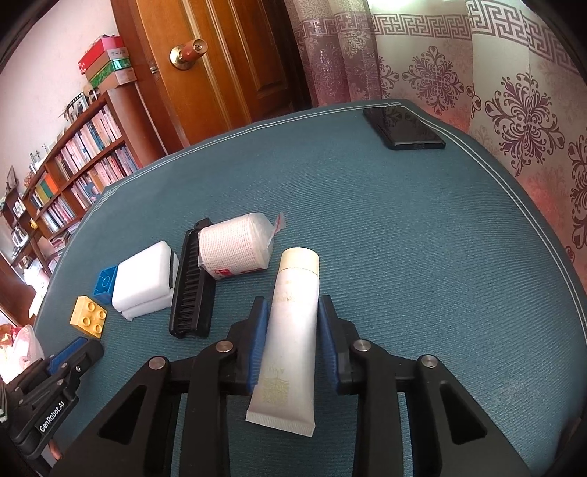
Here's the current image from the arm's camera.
### Is it the case that the point at (225, 347) is closer to the camera than the point at (372, 237)?
A: No B: Yes
B: Yes

### Can you tell how far the point at (203, 138) is from the camera?
A: 0.278 m B: 0.826 m C: 1.425 m D: 0.479 m
D: 0.479 m

### Range to the point at (277, 119)?
A: 0.391 m B: 0.267 m
A: 0.391 m

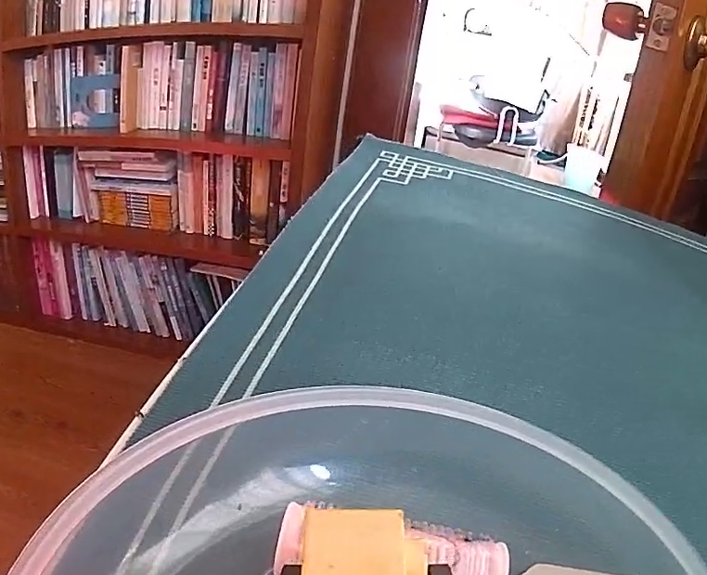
### Is it the case that the point at (247, 342) is closer to the camera than the point at (263, 243)?
A: Yes B: No
A: Yes

### Can you tell how far the point at (108, 479) is from the camera?
A: 0.058 m B: 0.094 m C: 0.151 m
C: 0.151 m

### Range to the point at (321, 314)?
A: 0.548 m B: 1.756 m C: 0.306 m D: 0.981 m
C: 0.306 m

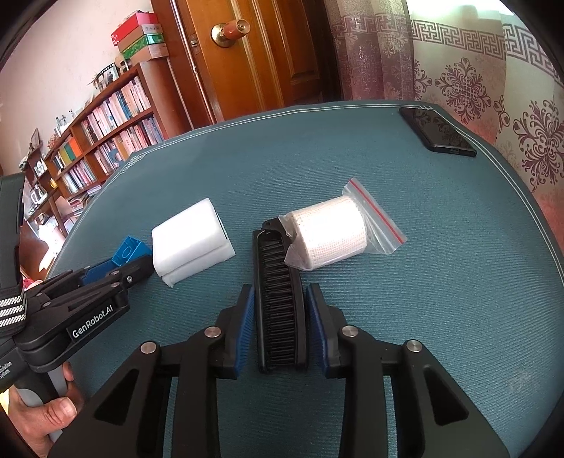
### Is it the case that the point at (276, 172) is closer to the camera than the point at (401, 217)?
A: No B: Yes
A: No

### Can you tell how far the point at (275, 173) is from the camera?
A: 0.221 m B: 0.060 m C: 0.115 m
A: 0.221 m

### Range to the point at (251, 86)?
A: 0.460 m B: 0.655 m
A: 0.460 m

